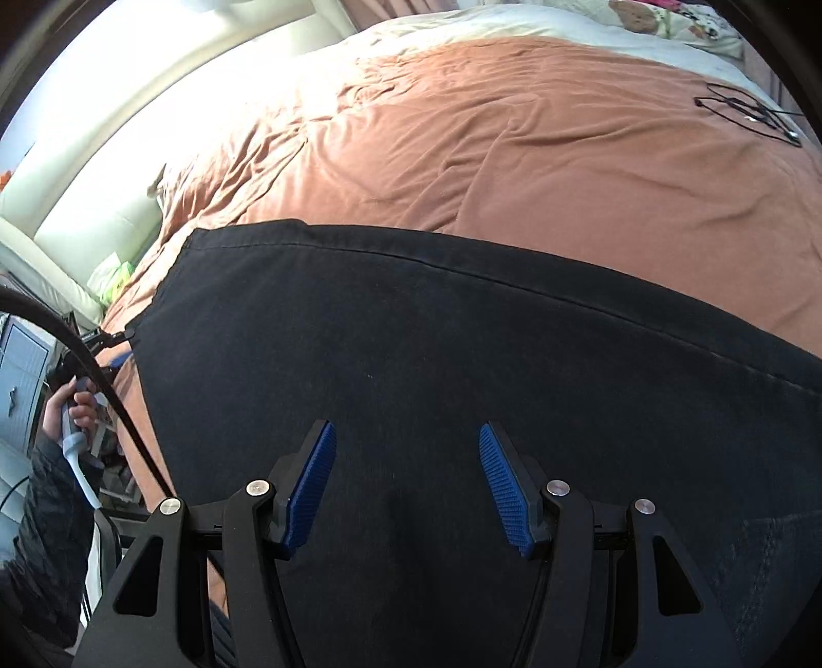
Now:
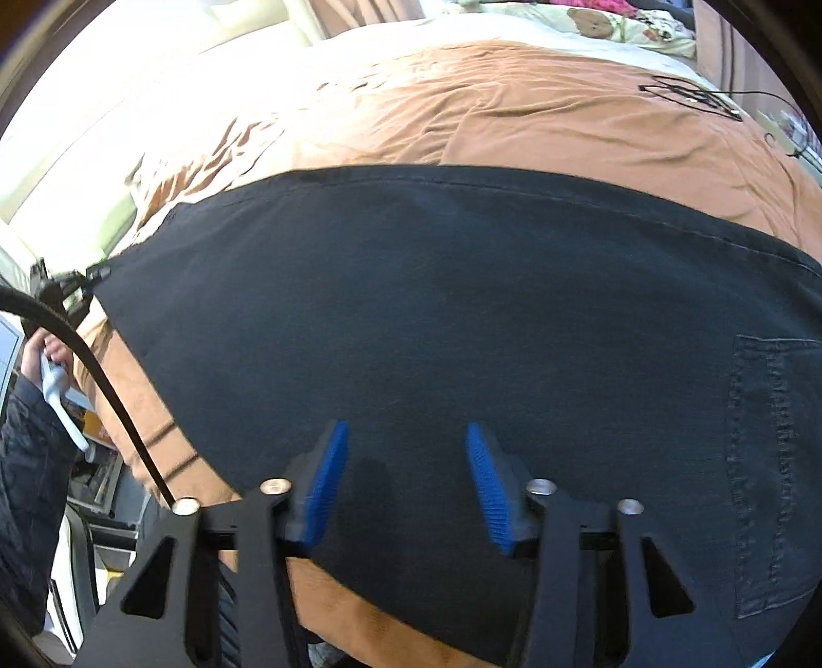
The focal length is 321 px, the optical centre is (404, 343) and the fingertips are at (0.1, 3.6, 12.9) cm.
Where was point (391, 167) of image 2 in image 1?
[395, 234]
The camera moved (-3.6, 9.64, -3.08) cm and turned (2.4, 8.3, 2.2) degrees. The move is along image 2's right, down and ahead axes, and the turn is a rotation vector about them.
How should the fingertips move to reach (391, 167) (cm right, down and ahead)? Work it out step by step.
Same point in image 1: (395, 234)
Lens distortion: too large to triangulate
Depth by eye ≈ 28.4 cm
Right of the camera ≈ -1.3 cm
Down from the camera ≈ -17.5 cm
From the fingertips = (right, down, depth) − fingertips = (-1.3, -17.5, 28.4) − (0.1, 3.6, 12.9) = (-1.4, -21.1, 15.5) cm
If I closed now, would that point be between the fingertips? no
